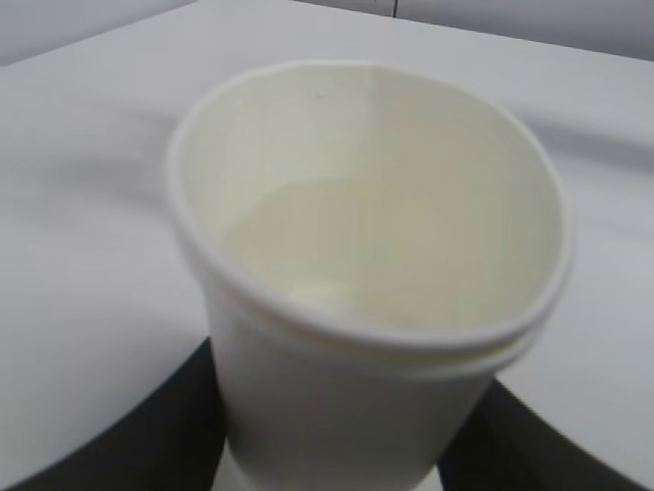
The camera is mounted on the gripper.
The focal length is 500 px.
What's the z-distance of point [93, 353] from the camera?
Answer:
16.8 cm.
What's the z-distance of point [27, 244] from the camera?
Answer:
21.1 cm.
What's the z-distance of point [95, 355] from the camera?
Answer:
16.8 cm.
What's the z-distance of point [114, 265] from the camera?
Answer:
20.4 cm.
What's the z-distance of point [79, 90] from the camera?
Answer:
34.6 cm.
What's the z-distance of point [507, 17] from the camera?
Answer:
53.7 cm.
